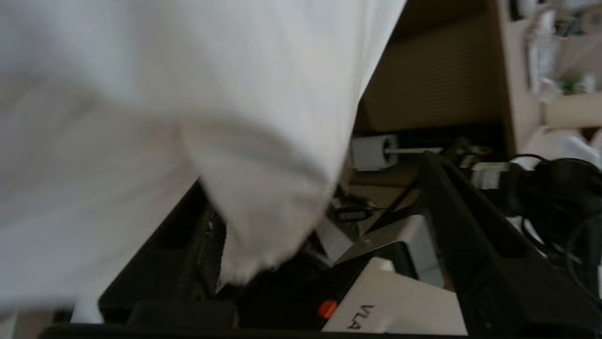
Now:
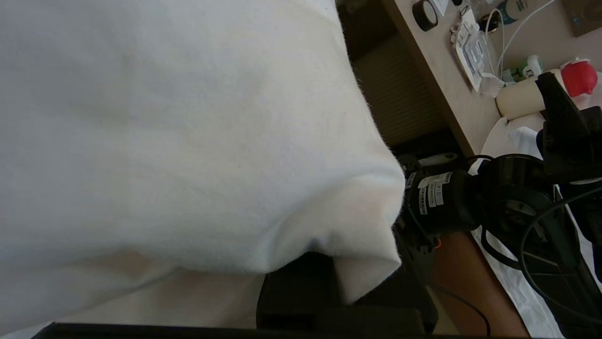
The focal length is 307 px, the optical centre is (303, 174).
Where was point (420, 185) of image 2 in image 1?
[475, 168]
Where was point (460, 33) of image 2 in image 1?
[536, 32]
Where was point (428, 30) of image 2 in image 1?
[514, 21]
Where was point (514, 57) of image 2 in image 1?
[572, 70]
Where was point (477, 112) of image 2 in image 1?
[527, 114]
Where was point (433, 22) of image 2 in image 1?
[521, 15]
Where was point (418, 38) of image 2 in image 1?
[503, 27]
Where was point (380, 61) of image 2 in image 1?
[447, 41]
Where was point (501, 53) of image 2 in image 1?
[559, 63]
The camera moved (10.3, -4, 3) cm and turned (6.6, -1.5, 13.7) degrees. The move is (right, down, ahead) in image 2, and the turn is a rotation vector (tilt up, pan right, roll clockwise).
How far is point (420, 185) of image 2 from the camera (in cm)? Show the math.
Match in image 1: (475, 168)
Lens distortion: small
With the camera's turn undone = (475, 168) rotated by (-6.6, 1.5, -13.7) degrees = (483, 161)
Shift in x = 483 - 420 = 63 px
Pixels from centre = 483 - 303 = 180 px
Depth = (focal length · move right - pixels from centre · move ahead) / shift = (307 · 10.3 - 180 · 3) / 63 = (3162.1 - 540) / 63 = 2622.1 / 63 = 41.6 cm
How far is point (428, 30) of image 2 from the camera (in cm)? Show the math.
Match in image 1: (514, 21)
Lens distortion: small
With the camera's turn undone = (514, 21) rotated by (-6.6, 1.5, -13.7) degrees = (477, 17)
Shift in x = 477 - 428 = 49 px
Pixels from centre = 477 - 303 = 174 px
Depth = (focal length · move right - pixels from centre · move ahead) / shift = (307 · 10.3 - 174 · 3) / 49 = (3162.1 - 522) / 49 = 2640.1 / 49 = 53.9 cm
